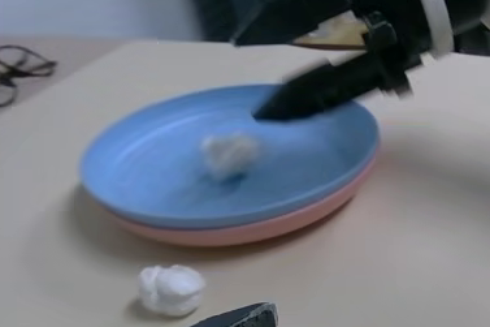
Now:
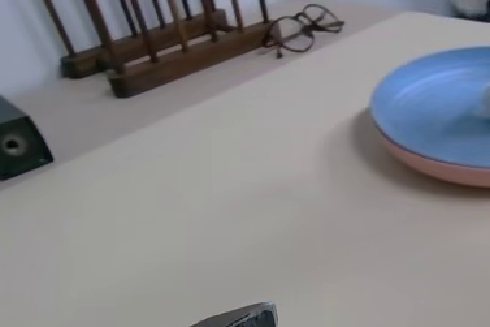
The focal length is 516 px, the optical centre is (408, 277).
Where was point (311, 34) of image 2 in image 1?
[12, 83]
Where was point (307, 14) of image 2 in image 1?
[1, 60]
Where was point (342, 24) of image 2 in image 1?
[54, 64]
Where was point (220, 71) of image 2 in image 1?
out of view
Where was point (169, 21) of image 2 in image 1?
out of view
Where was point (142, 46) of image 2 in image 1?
out of view
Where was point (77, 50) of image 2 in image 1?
out of view
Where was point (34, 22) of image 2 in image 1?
out of view
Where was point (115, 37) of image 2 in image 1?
out of view
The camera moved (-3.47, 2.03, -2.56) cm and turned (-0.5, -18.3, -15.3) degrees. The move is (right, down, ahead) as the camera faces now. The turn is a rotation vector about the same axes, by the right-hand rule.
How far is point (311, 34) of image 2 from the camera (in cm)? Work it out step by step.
Match in image 1: (12, 83)
Lens distortion: too large to triangulate
Depth ≈ 61.9 cm
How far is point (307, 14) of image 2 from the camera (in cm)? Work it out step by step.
Match in image 1: (1, 60)
Lens distortion: too large to triangulate
Depth ≈ 67.1 cm
